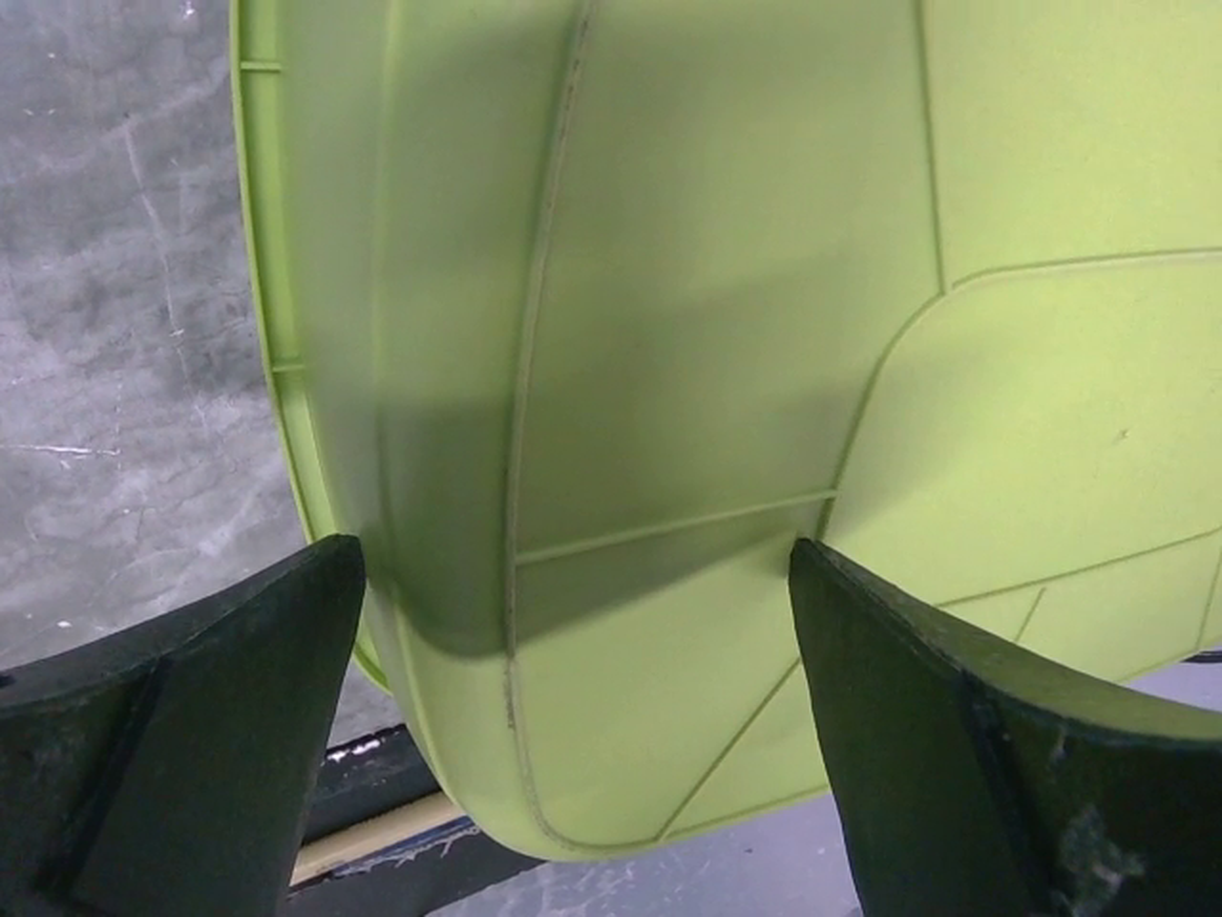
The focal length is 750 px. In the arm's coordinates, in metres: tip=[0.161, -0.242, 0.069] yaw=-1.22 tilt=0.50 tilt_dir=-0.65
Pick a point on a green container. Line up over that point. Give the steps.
Green container: pixel (646, 291)
Where the gripper would land: (615, 557)
Offset right in the image: about 0.004 m
Offset up in the image: about 0.057 m
Image right, in the arm's axes = (cos(yaw), sin(yaw)) = (cos(-1.22), sin(-1.22)) = (0.344, -0.939)
Image up, in the arm's axes = (-sin(yaw), cos(yaw)) = (0.939, 0.344)
Move = offset right * image right + offset up * image up = 0.004 * (0.344, -0.939) + 0.057 * (0.939, 0.344) = (0.055, 0.016) m
Target = tip + move = (0.161, -0.242) + (0.055, 0.016) = (0.216, -0.226) m
Distance to move = sqrt(0.055^2 + 0.016^2) = 0.057 m
Lined up already (within 0.02 m)? 0.057 >= 0.02, so no
